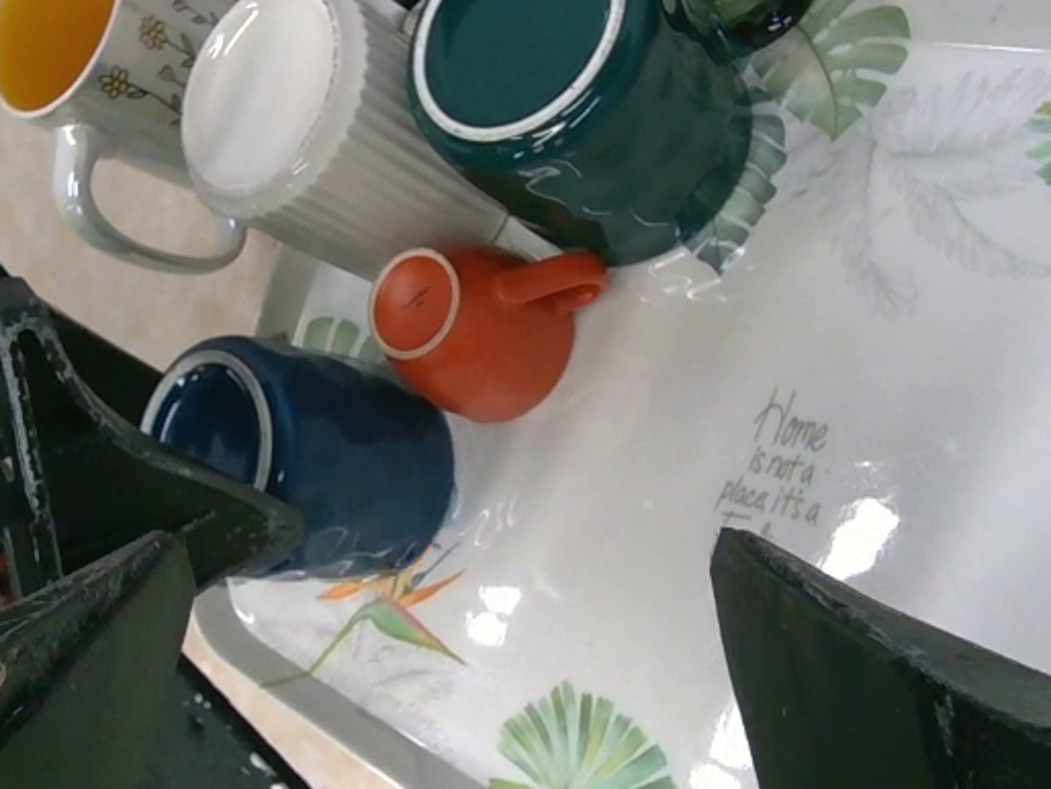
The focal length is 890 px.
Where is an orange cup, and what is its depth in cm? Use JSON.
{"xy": [475, 307], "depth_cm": 28.8}
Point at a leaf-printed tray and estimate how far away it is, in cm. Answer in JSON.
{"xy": [968, 370], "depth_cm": 25.4}
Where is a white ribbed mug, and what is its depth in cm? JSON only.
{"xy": [317, 166], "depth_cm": 27.5}
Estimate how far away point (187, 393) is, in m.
0.304
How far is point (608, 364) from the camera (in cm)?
31.4
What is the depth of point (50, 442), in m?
0.203
